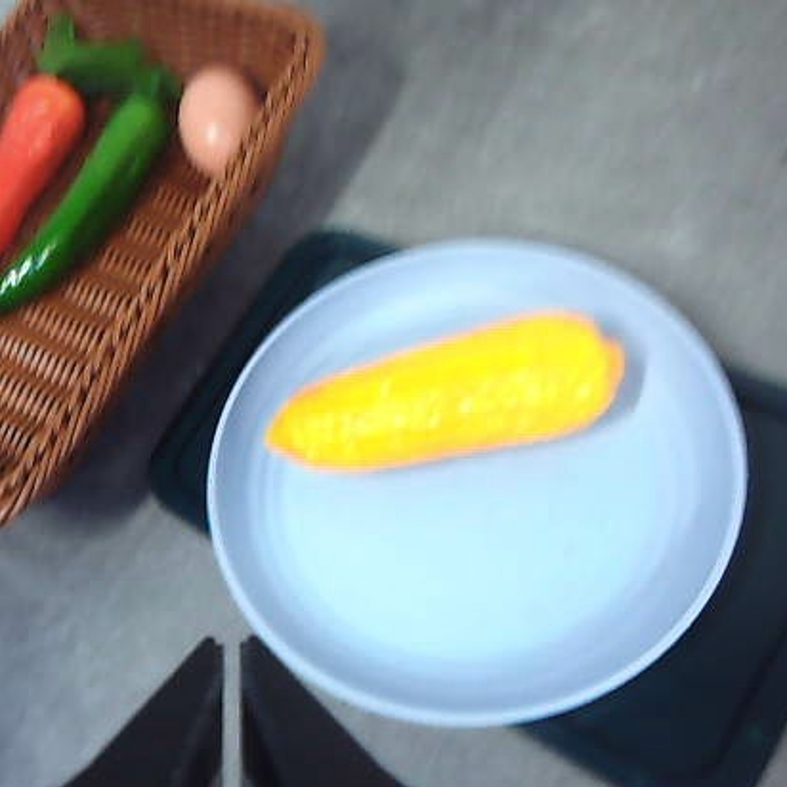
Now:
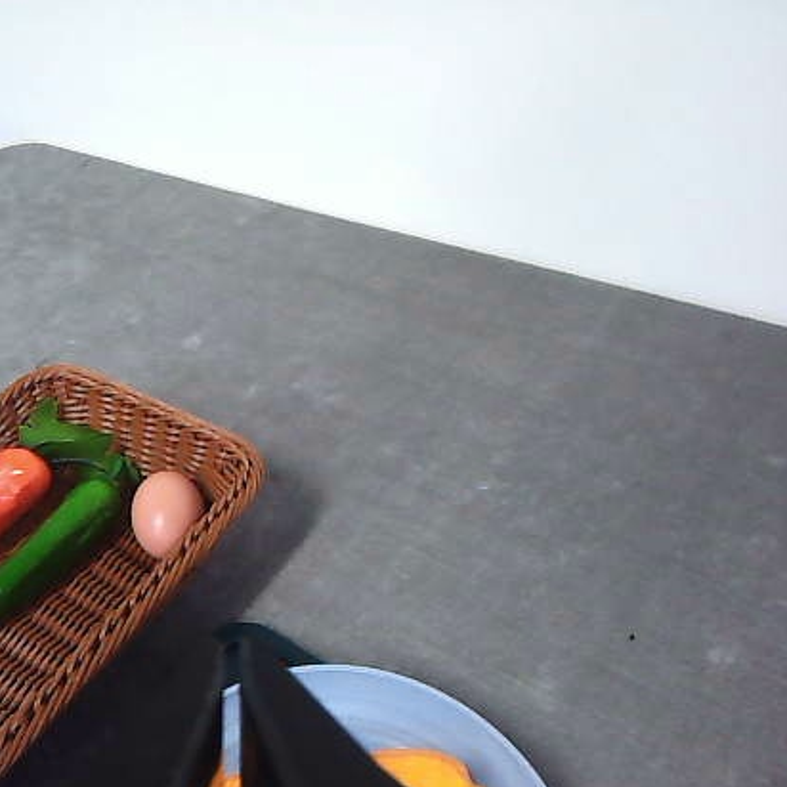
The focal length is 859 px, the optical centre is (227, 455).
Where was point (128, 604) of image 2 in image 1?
[192, 223]
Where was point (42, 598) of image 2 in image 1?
[104, 246]
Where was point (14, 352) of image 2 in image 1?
out of view
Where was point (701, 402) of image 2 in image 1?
out of view
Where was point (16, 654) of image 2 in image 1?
[85, 305]
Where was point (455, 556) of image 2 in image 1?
[565, 108]
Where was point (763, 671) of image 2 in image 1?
out of view
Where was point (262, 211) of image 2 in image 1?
out of view
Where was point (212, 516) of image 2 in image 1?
[270, 107]
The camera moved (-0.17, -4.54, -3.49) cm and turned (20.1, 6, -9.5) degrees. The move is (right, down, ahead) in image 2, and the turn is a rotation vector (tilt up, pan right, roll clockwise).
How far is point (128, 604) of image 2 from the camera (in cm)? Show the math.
In image 1: (192, 223)
Lens distortion: small
With the camera's turn undone = (192, 223) rotated by (-20.1, -6, 9.5) degrees = (117, 518)
Parallax in y = 518 - 604 = -86 px
Pixels from centre = 518 - 455 = 63 px
Depth = (focal length * move down - pixels from centre * move ahead) / parallax = (859 * (-4.54) - 63 * (-3.49)) / (-86) = (-3899.86 - (-219.87)) / (-86) = -3679.99 / (-86) = 42.8 cm
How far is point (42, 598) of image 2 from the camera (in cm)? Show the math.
In image 1: (104, 246)
Lens distortion: small
With the camera's turn undone = (104, 246) rotated by (-20.1, -6, 9.5) degrees = (26, 525)
Parallax in y = 525 - 598 = -73 px
Pixels from centre = 525 - 455 = 70 px
Depth = (focal length * move down - pixels from centre * move ahead) / parallax = (859 * (-4.54) - 70 * (-3.49)) / (-73) = (-3899.86 - (-244.3)) / (-73) = -3655.56 / (-73) = 50.1 cm
